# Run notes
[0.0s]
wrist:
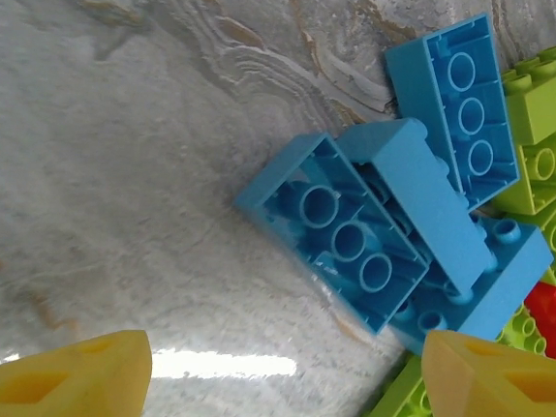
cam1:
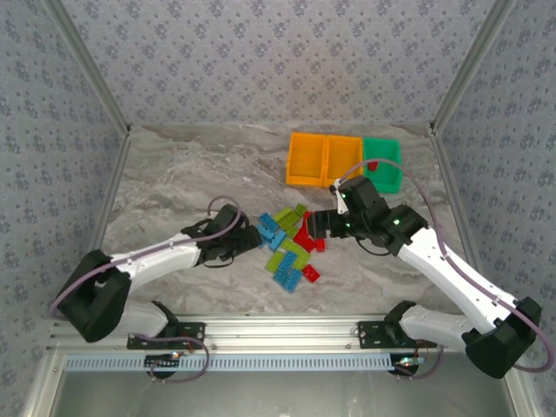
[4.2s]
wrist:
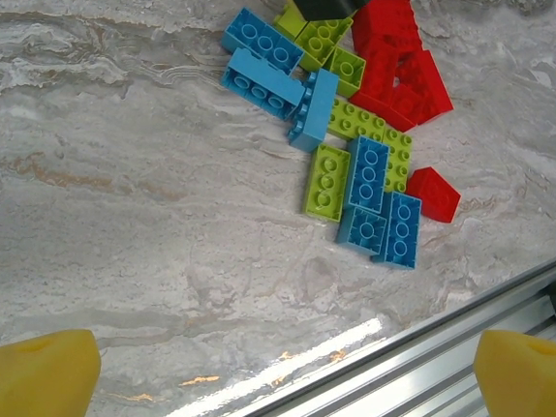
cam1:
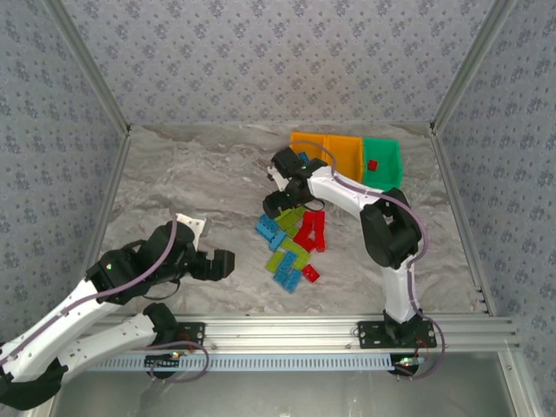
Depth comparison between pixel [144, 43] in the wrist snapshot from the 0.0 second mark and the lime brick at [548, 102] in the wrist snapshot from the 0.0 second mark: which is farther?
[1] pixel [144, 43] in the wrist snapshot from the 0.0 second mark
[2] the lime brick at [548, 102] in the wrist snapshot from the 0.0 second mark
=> [2]
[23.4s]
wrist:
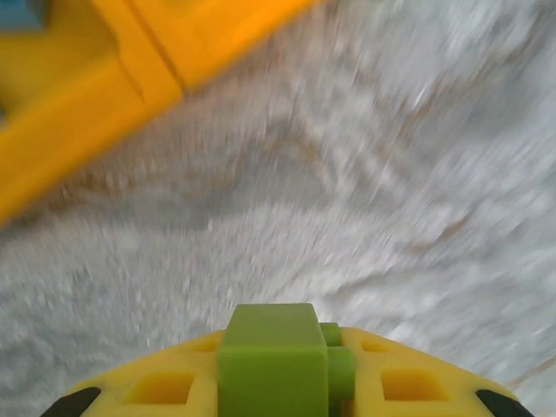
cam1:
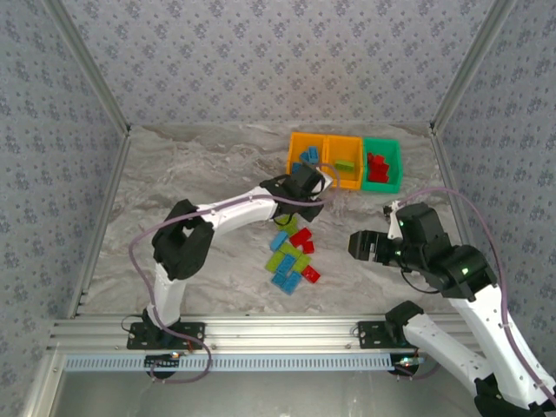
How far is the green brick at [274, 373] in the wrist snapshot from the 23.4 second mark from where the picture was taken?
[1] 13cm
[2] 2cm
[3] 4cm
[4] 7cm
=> [4]
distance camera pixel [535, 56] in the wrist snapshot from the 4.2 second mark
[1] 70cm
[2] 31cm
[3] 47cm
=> [3]
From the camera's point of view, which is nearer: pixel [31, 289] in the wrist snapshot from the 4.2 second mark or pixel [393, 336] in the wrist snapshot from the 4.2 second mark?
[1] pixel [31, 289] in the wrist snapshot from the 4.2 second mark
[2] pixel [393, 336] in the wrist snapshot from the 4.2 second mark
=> [1]
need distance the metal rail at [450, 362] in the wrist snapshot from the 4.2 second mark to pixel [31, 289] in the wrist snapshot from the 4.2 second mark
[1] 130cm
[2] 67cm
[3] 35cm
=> [3]
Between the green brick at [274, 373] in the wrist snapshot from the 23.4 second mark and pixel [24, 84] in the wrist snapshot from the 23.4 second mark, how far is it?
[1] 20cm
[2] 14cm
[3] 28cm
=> [1]
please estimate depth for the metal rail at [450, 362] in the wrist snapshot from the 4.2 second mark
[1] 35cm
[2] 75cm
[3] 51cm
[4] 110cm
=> [1]
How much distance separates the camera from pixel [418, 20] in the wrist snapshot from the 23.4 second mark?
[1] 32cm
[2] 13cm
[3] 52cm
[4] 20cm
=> [4]
